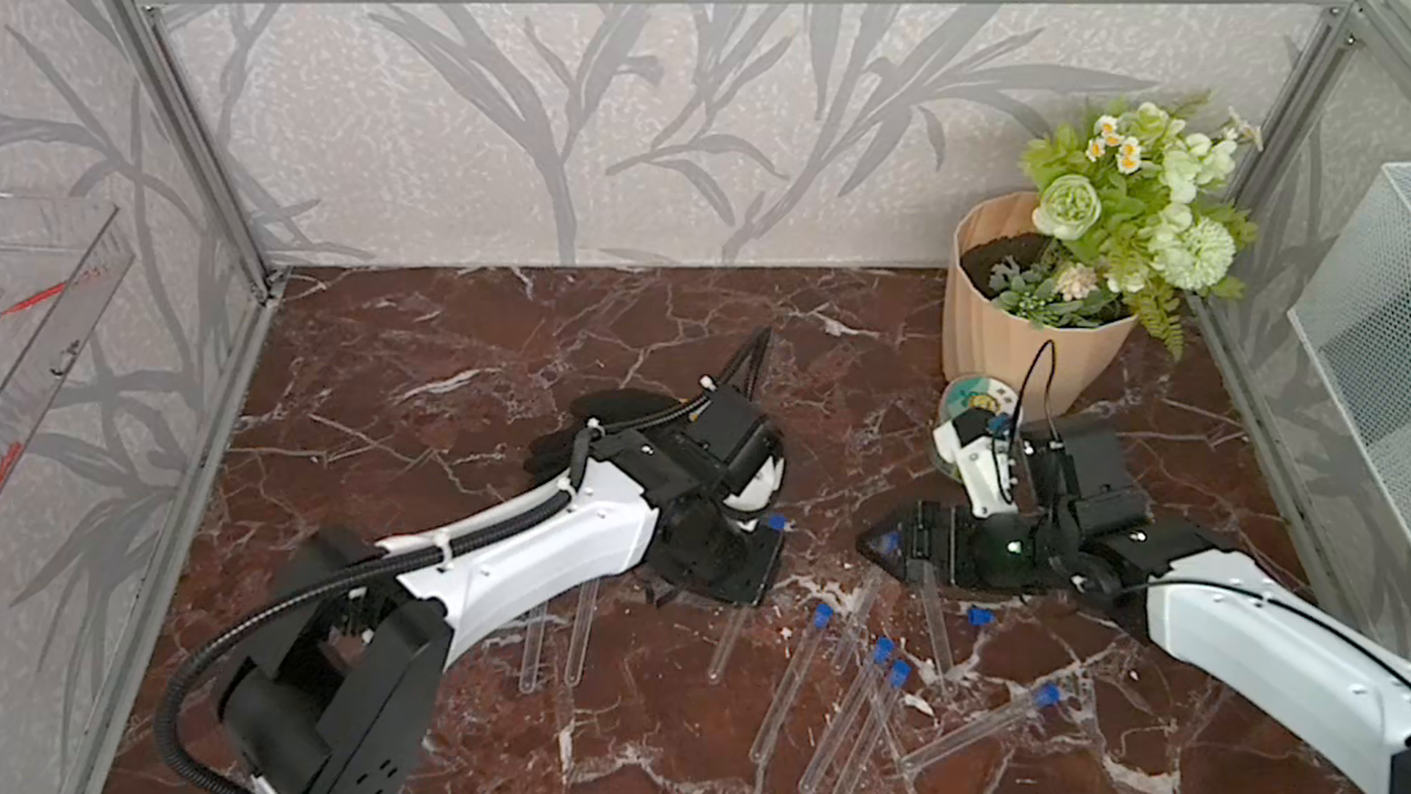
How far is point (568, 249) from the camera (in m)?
1.26
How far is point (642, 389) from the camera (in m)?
1.12
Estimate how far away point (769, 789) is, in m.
0.84
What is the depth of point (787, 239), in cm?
124.0
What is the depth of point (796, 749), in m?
0.86
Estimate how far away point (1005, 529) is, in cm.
76.0
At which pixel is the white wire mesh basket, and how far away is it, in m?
(1394, 319), 1.046 m
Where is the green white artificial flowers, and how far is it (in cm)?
(1117, 245), 88.2 cm
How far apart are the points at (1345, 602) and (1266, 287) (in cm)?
36.9
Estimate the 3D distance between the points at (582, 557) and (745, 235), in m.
0.72
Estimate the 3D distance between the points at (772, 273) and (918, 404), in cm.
25.4
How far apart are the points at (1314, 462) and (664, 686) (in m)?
0.75
